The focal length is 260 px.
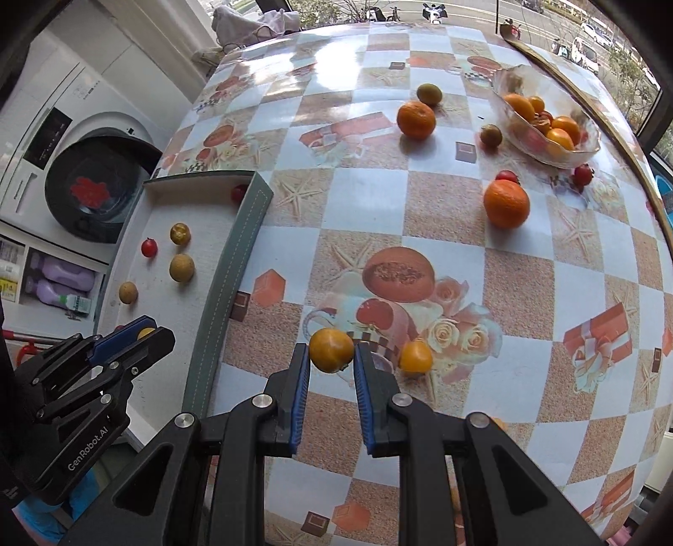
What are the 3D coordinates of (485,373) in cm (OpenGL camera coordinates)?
(10.8, -6.0, -14.9)

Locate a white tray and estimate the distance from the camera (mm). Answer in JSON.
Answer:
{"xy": [248, 235], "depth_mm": 211}

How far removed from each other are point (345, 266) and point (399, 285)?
0.141 feet

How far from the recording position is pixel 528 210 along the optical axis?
0.138m

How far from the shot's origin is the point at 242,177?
21.4cm

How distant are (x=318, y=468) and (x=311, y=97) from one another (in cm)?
38.6

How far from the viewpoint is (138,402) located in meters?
0.221

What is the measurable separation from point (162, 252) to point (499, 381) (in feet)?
1.154

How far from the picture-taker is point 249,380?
0.196 meters

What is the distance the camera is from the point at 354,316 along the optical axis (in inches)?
7.28

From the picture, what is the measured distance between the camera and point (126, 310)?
10.15 inches

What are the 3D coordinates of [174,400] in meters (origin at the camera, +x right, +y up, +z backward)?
(-0.156, -0.114, -0.207)

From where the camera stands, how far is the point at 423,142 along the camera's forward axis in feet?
0.660

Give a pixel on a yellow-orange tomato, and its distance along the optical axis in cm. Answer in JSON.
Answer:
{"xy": [331, 350], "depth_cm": 11.0}

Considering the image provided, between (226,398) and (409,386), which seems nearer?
(409,386)

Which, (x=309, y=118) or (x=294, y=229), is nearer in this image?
(x=294, y=229)

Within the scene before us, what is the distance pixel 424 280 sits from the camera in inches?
6.96

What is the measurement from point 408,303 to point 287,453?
0.137m
